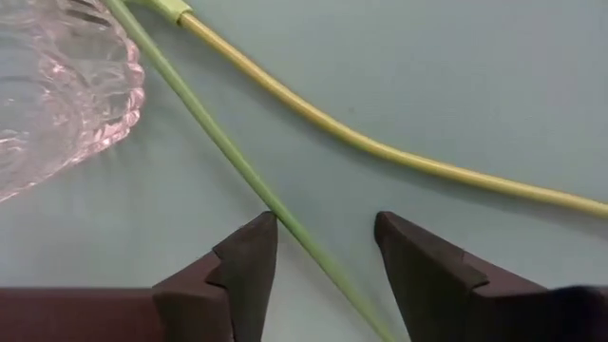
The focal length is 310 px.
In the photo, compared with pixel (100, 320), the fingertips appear higher.
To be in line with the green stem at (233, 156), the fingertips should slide 35 millimeters to the left.
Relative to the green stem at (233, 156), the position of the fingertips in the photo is lower.
